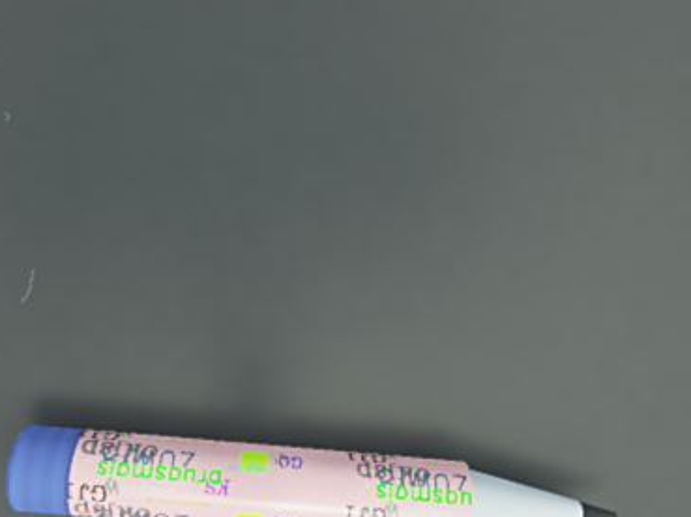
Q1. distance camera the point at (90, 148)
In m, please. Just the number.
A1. 0.150

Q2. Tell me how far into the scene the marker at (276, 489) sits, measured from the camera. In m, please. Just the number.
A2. 0.142

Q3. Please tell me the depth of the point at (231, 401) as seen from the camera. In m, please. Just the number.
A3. 0.157

